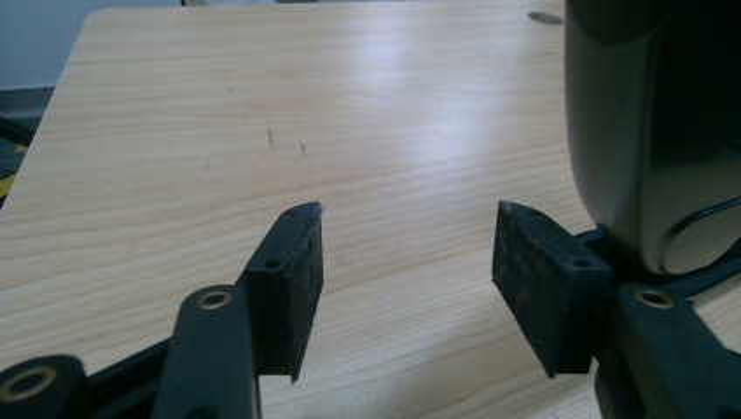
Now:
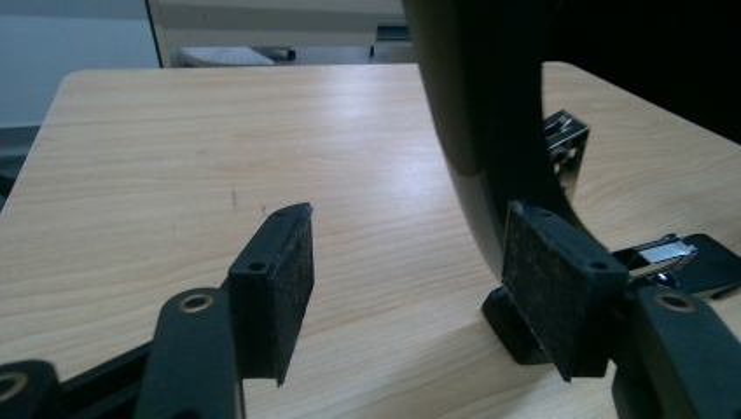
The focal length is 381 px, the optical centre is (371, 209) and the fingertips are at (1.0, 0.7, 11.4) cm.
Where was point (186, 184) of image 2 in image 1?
[218, 121]
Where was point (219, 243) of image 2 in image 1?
[256, 183]
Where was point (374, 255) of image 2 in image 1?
[429, 198]
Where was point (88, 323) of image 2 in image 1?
[120, 264]
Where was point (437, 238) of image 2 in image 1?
[499, 180]
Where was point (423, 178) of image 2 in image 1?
[478, 118]
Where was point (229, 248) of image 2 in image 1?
[267, 189]
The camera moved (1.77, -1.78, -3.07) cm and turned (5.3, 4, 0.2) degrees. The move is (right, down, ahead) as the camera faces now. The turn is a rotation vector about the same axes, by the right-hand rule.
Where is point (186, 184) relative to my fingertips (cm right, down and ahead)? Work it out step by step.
Same point in image 1: (218, 121)
Lens distortion: small
Corrected for the turn = (218, 121) rotated by (-5.3, -4, -0.2) degrees = (189, 156)
Parallax in y = 156 - 184 = -28 px
Pixels from centre = 156 - 209 = -53 px
Depth = (focal length * move down - pixels from centre * move ahead) / parallax = (381 * (-1.78) - (-53) * (-3.07)) / (-28) = (-678.18 - 162.71) / (-28) = -840.89 / (-28) = 30.0 cm
Right of the camera = (x - centre x) * depth / focal length = (186 - 371) * 30.0 / 381 = -14.6 cm
Down from the camera = (y - centre y) * depth / focal length = (184 - 209) * 30.0 / 381 = -2.0 cm
Offset = (right, down, depth) - fingertips = (-14.6, -2.0, 30.0) - (1.0, 0.7, 11.4) = (-15.6, -2.7, 18.6) cm
Between the fingers? no
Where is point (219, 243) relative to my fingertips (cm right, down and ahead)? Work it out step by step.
Same point in image 1: (256, 183)
Lens distortion: small
Corrected for the turn = (256, 183) rotated by (-5.3, -4, -0.2) degrees = (227, 219)
Parallax in y = 219 - 243 = -24 px
Pixels from centre = 219 - 209 = 10 px
Depth = (focal length * move down - pixels from centre * move ahead) / parallax = (381 * (-1.78) - 10 * (-3.07)) / (-24) = (-678.18 - (-30.7)) / (-24) = -647.48 / (-24) = 27.0 cm
Right of the camera = (x - centre x) * depth / focal length = (219 - 371) * 27.0 / 381 = -10.8 cm
Down from the camera = (y - centre y) * depth / focal length = (243 - 209) * 27.0 / 381 = 2.4 cm
Offset = (right, down, depth) - fingertips = (-10.8, 2.4, 27.0) - (1.0, 0.7, 11.4) = (-11.8, 1.7, 15.6) cm
Between the fingers? no
